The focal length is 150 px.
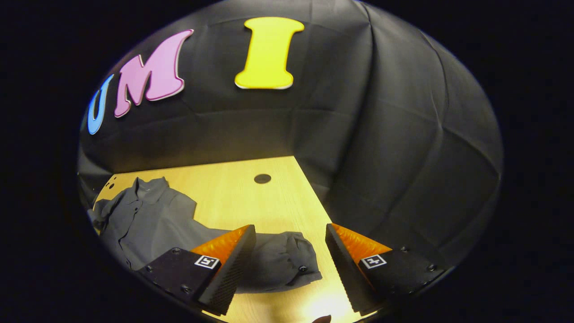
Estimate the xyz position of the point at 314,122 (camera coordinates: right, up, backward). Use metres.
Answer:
(0.094, 0.175, -0.489)

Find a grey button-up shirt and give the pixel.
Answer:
[148,220]

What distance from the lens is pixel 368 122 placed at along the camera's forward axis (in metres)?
0.40

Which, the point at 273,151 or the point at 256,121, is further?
the point at 273,151

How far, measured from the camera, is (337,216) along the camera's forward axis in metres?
0.54

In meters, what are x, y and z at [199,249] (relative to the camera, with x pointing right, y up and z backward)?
(-0.069, -0.075, -0.078)

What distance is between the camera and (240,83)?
32.5 centimetres

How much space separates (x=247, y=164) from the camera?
507mm

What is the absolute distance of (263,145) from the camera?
51.6 centimetres

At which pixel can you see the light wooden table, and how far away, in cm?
[233,193], 36.7 cm

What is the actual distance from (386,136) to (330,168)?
270 millimetres

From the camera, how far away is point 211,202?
326mm

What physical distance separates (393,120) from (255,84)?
0.41m

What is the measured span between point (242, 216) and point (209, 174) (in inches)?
9.78

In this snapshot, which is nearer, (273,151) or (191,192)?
(191,192)

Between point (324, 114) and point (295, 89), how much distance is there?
5.91 inches

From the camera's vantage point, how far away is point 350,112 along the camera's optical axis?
44.8 cm

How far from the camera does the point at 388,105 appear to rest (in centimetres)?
32.0

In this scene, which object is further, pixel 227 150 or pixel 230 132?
pixel 227 150
